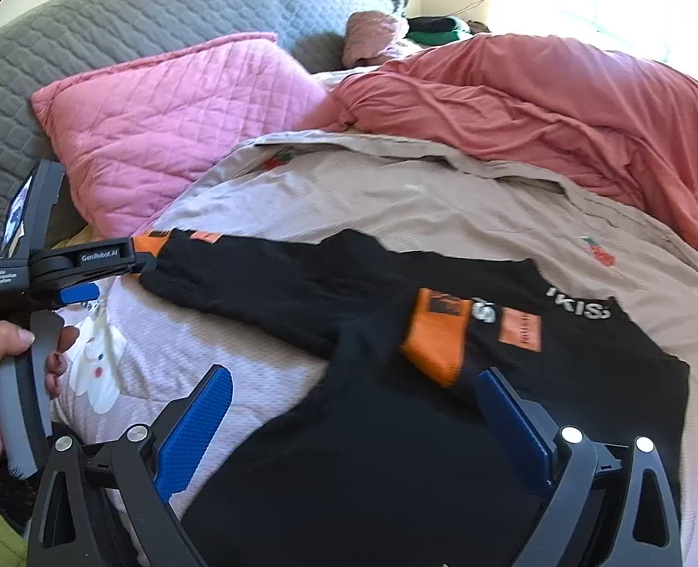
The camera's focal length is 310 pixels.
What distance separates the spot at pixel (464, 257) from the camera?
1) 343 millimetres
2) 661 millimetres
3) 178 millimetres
1
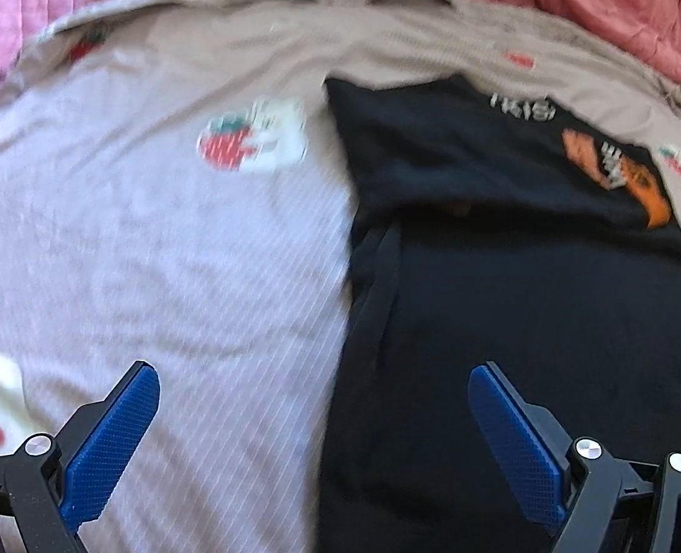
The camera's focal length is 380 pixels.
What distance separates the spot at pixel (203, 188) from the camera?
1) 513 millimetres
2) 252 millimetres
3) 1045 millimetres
2
